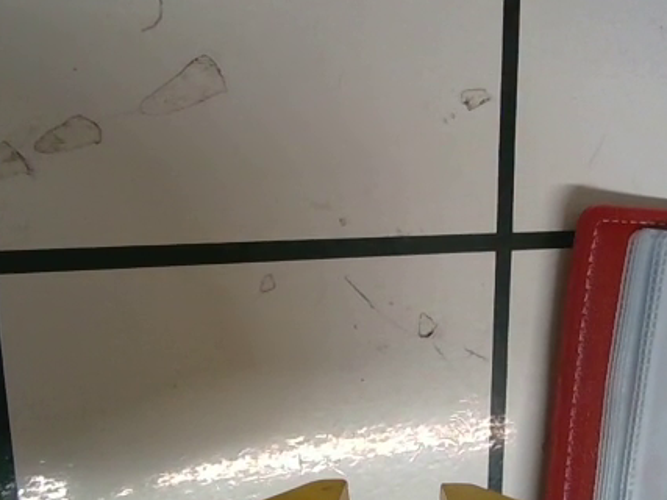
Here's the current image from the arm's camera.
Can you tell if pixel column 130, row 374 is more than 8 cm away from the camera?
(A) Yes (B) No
(A)
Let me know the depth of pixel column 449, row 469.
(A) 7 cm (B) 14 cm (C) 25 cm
(B)
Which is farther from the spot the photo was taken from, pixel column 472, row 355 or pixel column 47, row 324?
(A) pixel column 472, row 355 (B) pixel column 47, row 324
(A)
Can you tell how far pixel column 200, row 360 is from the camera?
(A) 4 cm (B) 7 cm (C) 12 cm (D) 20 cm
(C)
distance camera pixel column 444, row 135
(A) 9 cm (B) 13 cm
(B)
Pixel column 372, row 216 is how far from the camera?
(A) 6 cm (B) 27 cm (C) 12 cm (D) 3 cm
(C)
